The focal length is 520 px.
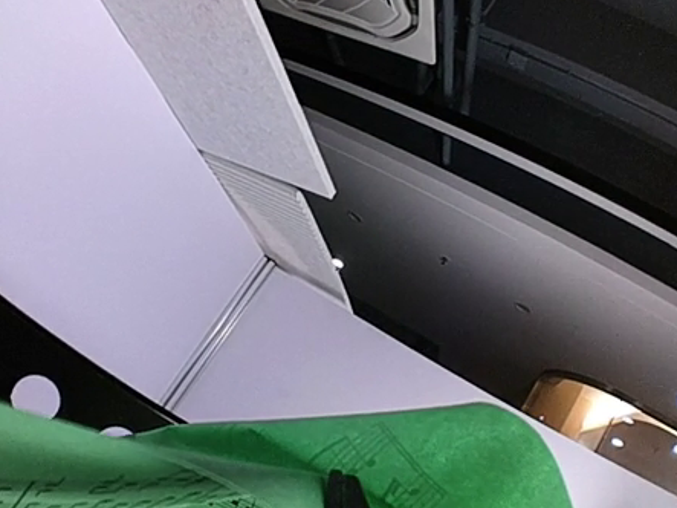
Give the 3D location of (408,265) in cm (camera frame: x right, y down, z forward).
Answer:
(51.3, 8.4, 378.3)

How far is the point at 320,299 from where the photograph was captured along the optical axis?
3.658 feet

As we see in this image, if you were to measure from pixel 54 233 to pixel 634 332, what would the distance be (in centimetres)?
296.3

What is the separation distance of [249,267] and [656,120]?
187.3cm

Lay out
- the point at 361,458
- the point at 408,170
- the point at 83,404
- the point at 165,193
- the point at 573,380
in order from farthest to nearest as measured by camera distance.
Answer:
the point at 573,380, the point at 408,170, the point at 165,193, the point at 83,404, the point at 361,458

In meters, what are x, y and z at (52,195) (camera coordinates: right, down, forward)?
(-0.347, -0.069, 0.565)

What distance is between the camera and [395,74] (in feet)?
7.59

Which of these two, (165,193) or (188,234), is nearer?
(165,193)

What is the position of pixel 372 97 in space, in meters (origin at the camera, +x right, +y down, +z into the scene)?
(0.158, -0.722, 2.330)

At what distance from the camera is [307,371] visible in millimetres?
1054

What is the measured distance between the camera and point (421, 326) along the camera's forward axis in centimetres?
483.4

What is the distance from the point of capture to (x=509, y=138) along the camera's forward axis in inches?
80.96

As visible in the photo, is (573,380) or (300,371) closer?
(300,371)

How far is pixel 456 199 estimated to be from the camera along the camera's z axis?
8.723 feet

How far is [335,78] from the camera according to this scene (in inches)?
93.72

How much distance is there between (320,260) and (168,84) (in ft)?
1.55

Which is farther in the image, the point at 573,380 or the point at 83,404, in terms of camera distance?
the point at 573,380

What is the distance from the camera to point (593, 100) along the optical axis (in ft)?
6.76

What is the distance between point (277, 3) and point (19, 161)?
78.40 inches

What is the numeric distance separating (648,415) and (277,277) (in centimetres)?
375.6

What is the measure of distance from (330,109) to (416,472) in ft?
9.48

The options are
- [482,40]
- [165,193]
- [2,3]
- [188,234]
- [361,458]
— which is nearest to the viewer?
[361,458]

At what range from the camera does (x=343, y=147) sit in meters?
2.89
